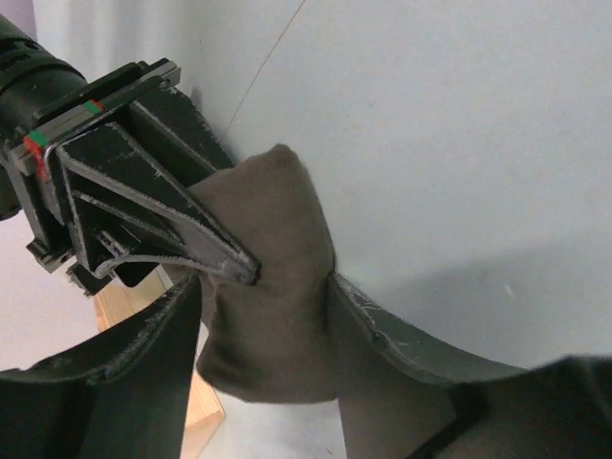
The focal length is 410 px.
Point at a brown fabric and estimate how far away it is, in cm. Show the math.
Position in the image: (263, 360)
Edge pixels: (259, 155), (268, 401)
Size in the image = sqrt((268 - 259)^2 + (401 - 155)^2) = 246 px
Actual size: about 9.1 cm
Distance = focal length * actual size / size in the image = 410 * 9.1 / 246 = 15.2 cm
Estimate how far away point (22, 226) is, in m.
0.606
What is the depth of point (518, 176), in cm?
8.6
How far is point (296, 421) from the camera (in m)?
0.213
